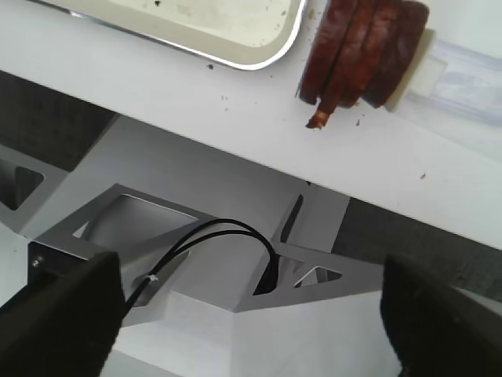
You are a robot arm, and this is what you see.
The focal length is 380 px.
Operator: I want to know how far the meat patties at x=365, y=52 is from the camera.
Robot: 16.7 centimeters
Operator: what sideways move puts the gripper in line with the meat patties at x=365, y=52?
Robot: 4.9 centimeters right
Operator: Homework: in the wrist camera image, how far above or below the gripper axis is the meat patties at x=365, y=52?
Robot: 6.3 centimeters up
